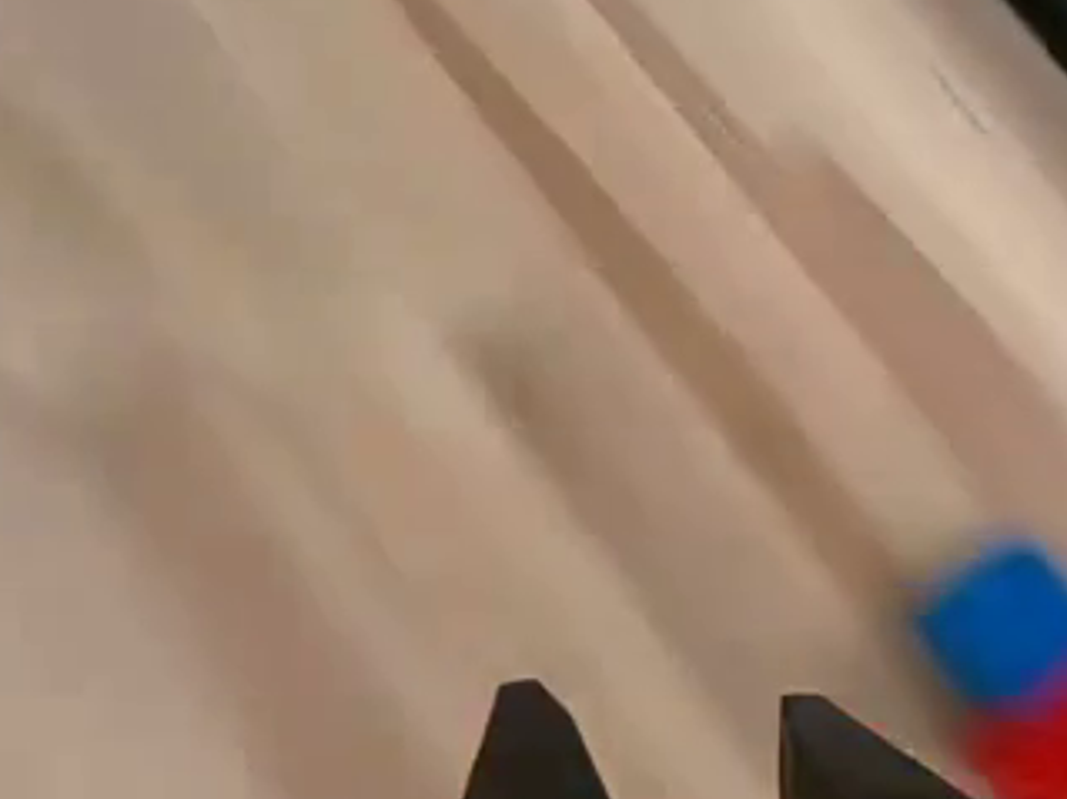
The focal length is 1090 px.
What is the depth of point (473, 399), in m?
0.264
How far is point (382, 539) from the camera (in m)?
0.256
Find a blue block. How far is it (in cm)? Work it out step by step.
Location: (1011, 620)
Edge pixels: (948, 675), (1059, 573)
Apparent span = √((1059 − 948)² + (675 − 573)²) = 151 px
Actual span ≈ 3.6 cm
Depth = focal length × actual span ÷ apparent span = 1090 × 3.6 ÷ 151 = 26.0 cm
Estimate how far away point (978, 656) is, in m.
0.251
